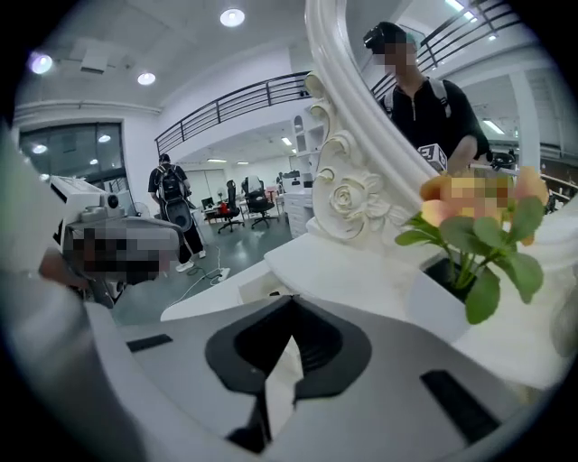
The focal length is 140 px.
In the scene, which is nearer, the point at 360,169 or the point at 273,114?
the point at 360,169

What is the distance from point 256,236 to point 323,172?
255.3 cm

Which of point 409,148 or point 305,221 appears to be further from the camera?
point 305,221

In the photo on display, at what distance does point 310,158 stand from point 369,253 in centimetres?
183.3

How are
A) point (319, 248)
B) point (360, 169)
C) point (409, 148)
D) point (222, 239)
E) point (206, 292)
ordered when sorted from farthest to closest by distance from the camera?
point (222, 239) → point (206, 292) → point (319, 248) → point (360, 169) → point (409, 148)

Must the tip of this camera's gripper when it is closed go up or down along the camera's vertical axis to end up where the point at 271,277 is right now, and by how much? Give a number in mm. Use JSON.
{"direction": "down", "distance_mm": 45}

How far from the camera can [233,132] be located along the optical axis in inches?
116.56

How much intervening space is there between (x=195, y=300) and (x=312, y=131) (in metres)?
2.02

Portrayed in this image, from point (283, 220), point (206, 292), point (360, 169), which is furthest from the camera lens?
point (283, 220)

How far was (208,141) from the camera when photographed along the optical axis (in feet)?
10.17

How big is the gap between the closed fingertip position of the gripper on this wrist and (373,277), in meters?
0.14

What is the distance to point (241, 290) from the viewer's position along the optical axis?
229 mm

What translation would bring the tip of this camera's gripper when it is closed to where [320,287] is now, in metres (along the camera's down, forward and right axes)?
(0.027, 0.072, 0.045)

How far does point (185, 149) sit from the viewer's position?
3212mm

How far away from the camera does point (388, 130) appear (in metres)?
0.13

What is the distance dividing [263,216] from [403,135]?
10.483ft

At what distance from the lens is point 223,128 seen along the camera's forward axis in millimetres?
2951

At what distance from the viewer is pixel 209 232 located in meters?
3.40

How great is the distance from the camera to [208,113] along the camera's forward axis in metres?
2.75

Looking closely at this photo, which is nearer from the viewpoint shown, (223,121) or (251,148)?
(223,121)

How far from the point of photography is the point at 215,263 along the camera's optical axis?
1.98 metres

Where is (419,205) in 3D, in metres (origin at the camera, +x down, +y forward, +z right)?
(-0.030, 0.131, 0.155)

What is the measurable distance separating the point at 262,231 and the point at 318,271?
2747mm

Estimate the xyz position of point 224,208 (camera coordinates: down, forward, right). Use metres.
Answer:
(-0.496, 3.088, -1.653)

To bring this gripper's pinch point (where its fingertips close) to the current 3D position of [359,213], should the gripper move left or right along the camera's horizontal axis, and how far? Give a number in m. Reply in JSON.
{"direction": "right", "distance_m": 0.111}

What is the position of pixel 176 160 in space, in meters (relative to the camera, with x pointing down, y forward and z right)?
(-2.244, 3.359, -3.762)

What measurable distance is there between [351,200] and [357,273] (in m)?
0.11
